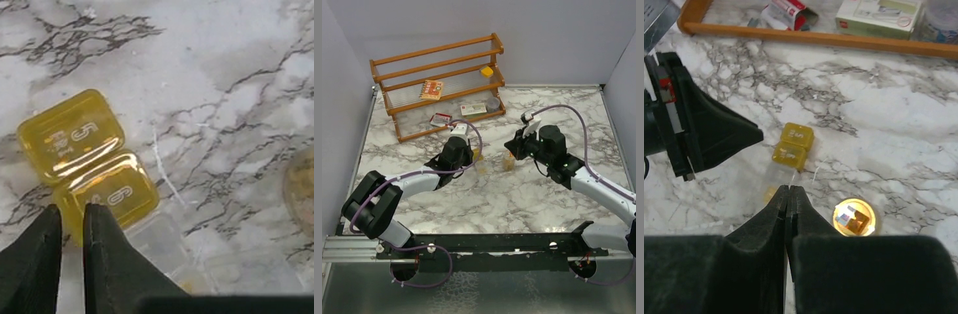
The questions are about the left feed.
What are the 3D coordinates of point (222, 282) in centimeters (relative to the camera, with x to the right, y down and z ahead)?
(3.0, 6.0, 23.7)

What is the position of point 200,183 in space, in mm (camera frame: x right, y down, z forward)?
(21, 13, 241)

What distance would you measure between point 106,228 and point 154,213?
0.308ft

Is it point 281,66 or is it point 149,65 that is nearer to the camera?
point 149,65

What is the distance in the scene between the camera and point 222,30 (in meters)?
0.260

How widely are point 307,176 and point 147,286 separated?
0.173 meters

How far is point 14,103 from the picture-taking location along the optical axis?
21.3cm

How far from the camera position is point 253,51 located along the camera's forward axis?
265mm

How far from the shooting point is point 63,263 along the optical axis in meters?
0.210

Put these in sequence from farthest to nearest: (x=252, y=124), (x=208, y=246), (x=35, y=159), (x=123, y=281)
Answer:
(x=252, y=124) → (x=208, y=246) → (x=35, y=159) → (x=123, y=281)

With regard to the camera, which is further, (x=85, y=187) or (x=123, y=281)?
(x=85, y=187)

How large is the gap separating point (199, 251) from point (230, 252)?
16 millimetres

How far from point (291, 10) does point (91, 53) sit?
0.120 m

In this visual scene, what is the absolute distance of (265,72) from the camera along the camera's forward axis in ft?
0.871

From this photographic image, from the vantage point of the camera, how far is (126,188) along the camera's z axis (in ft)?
0.658

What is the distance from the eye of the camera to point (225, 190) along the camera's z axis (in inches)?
9.66

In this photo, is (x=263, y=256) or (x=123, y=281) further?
(x=263, y=256)

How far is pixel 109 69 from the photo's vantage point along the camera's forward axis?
0.233 m

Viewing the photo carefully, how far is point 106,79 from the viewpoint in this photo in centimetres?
23.1

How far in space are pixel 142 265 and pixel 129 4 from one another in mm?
177

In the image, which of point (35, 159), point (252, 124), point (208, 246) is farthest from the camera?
point (252, 124)

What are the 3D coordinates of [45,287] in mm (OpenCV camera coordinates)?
(-24, 28, 104)

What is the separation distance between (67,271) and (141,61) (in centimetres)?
10.7
